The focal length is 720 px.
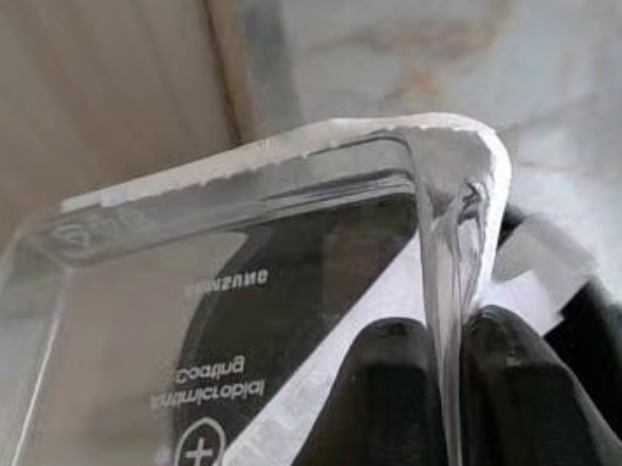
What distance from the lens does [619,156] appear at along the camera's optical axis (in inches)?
31.35

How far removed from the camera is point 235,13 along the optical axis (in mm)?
501

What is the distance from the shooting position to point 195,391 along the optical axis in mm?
133

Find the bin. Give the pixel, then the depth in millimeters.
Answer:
(598,353), 454 millimeters

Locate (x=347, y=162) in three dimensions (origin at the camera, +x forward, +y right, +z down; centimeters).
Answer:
(13.2, 0.7, -1.3)

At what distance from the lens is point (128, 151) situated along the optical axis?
0.601 m

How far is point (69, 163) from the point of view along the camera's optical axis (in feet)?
1.893

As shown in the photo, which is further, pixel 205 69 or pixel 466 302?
pixel 205 69

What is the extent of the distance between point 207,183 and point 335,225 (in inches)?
1.08

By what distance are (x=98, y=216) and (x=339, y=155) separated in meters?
0.056

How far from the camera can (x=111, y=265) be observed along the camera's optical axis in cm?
15.7

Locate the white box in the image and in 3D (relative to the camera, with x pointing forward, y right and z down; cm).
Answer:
(230, 458), at (12.4, -1.4, 3.9)

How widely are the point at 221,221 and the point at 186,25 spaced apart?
372mm

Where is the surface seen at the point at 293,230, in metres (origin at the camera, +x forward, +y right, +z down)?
(0.139, -0.003, 0.000)

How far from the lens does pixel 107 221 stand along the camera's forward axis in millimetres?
156

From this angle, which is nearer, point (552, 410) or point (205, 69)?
point (552, 410)

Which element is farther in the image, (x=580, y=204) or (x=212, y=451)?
(x=580, y=204)

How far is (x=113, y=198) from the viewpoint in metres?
0.154

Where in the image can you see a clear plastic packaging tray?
[240,186]
